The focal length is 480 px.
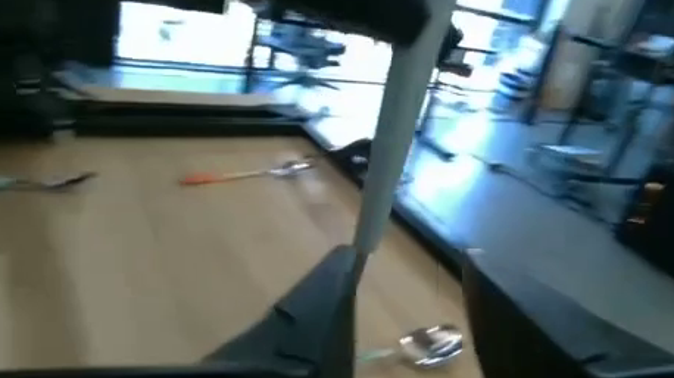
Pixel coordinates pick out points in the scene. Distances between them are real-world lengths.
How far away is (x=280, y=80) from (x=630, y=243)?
2.643 metres

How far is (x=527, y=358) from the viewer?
0.226 ft

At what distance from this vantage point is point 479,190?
115.77 inches

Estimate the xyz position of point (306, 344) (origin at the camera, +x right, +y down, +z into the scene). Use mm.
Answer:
(-4, 20, 62)

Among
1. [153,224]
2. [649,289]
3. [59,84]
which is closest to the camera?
[153,224]

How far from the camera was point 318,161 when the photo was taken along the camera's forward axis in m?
0.667

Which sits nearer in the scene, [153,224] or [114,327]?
[114,327]

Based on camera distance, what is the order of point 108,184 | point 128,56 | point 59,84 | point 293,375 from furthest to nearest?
point 128,56 → point 59,84 → point 108,184 → point 293,375

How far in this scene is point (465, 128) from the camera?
407.5cm

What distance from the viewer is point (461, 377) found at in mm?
362

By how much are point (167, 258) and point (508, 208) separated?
104.44 inches

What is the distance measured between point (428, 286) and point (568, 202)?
2.985m

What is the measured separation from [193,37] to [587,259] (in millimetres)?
2985

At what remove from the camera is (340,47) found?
11.811 feet

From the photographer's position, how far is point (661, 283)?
2.337 meters

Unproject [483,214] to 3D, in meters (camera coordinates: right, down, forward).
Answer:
(0.838, 0.142, 2.668)

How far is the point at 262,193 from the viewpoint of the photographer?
55.8 centimetres

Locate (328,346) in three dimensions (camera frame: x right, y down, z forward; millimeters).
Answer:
(-1, 21, 65)

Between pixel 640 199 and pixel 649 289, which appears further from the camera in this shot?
pixel 640 199

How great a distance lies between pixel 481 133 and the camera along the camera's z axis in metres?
4.048

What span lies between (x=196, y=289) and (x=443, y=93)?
4.275 metres

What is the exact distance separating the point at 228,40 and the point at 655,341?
320.7 cm
